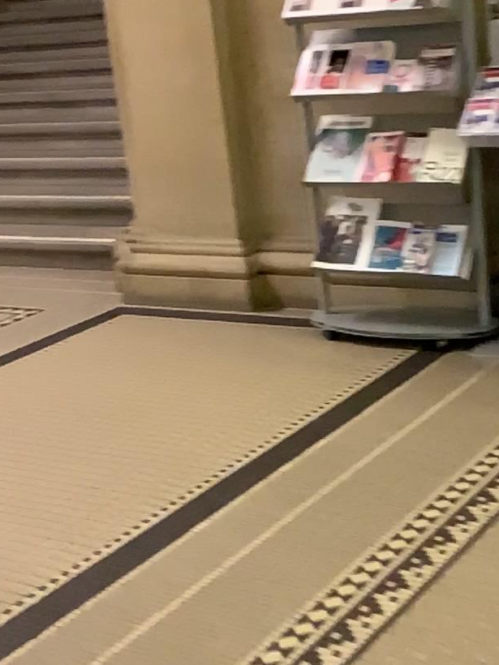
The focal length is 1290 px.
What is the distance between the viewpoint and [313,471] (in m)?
3.63

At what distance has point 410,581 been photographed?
9.63 feet

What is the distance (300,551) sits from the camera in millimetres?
3153

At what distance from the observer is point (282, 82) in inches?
195

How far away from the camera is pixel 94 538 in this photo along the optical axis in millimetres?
3364

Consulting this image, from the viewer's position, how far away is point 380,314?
4831 millimetres

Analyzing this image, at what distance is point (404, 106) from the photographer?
446 cm

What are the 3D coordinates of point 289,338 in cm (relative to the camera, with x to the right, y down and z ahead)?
(15, 2, 494)

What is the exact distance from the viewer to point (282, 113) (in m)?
4.94

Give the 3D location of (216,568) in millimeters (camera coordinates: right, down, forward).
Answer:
(-80, 570, 3114)

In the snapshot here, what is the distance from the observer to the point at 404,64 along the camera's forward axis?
14.7ft
